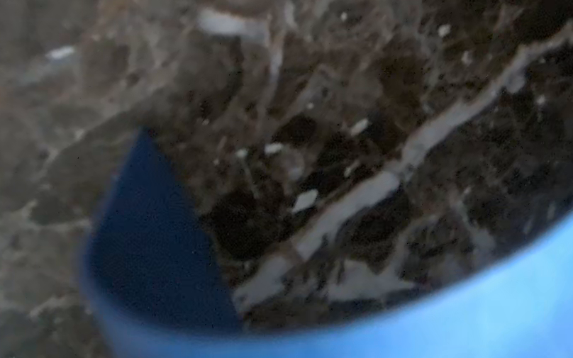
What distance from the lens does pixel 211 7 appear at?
0.081 metres

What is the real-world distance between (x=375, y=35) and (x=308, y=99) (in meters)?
0.017

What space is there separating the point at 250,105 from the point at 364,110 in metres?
0.021

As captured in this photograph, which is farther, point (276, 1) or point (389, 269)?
point (389, 269)

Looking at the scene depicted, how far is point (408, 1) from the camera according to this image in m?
0.084

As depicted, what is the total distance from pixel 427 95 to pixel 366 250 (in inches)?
1.29

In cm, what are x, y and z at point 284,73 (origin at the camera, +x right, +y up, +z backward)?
(0.0, 1.8, -8.6)

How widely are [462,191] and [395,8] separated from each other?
0.040 metres

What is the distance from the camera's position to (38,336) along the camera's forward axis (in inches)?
3.79

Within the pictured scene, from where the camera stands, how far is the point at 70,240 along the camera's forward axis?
9.2 cm

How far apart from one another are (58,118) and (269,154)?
3.2 centimetres

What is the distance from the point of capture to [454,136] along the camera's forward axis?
9.5 centimetres

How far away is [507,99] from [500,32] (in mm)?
14

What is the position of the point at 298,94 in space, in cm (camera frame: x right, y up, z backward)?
(0.3, 1.5, -8.8)

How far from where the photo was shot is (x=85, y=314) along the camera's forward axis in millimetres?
96

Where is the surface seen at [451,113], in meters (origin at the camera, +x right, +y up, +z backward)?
(0.034, 0.013, -0.093)

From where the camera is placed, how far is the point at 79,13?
8.0 centimetres

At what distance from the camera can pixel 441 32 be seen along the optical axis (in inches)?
3.43

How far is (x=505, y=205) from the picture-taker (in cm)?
10.2
